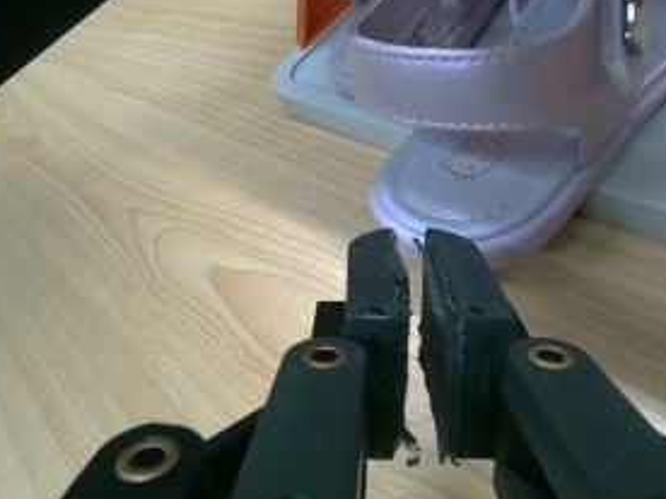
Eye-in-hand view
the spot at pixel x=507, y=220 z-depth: 125mm
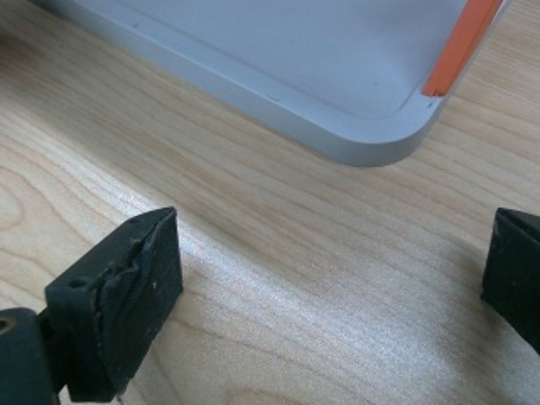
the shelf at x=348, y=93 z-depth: 119mm
